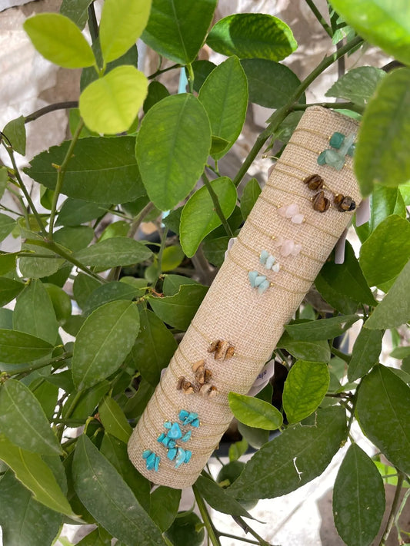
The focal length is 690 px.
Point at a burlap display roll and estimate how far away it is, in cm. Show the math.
Position in the image: (245, 303)
Opposite edges: (156, 481), (344, 116)
Span in pixels = √((344 - 156)² + (481 - 116)²) = 411 px
Real span ≈ 30.0 cm
Depth = focal length × real span / span in pixels = 690 × 30.0 / 411 = 50.4 cm
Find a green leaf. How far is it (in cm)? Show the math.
Position in the image: (293, 457)
Opposite edges: (235, 497), (345, 418)
Span in pixels = √((345 - 235)² + (497 - 418)²) = 135 px
Real span ≈ 10.2 cm
Depth = focal length × real span / span in pixels = 690 × 10.2 / 135 = 52.1 cm
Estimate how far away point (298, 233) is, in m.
0.482
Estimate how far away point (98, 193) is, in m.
0.522
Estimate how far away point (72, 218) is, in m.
0.683
